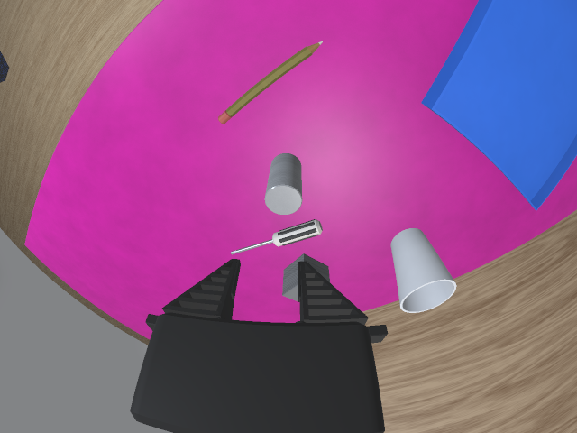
1. Is the screwdriver on the gripper's right or left side?
Right.
2. Is the point at (149, 218) on the gripper's right or left side?
Left.
3. Is the cup on the gripper's right or left side?
Right.
4. Is the point at (493, 62) on the gripper's right or left side?
Right.
5. Is the point at (408, 224) on the gripper's right or left side?
Right.
6. What is the lateral distance, with direction, from the gripper tips to the pencil? Report lengths in centimetres.
0.7 cm left.
7. please estimate depth for the pencil
Report lengths in centimetres.
Approximately 19.1 cm.
